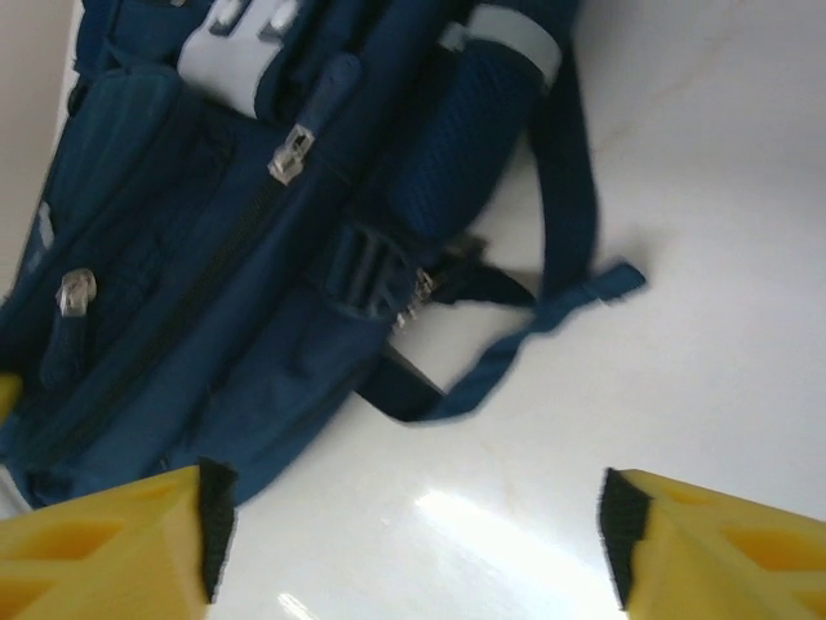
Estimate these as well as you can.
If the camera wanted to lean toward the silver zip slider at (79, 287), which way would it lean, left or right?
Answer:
Left.
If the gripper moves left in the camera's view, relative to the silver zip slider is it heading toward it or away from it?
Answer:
Toward it.
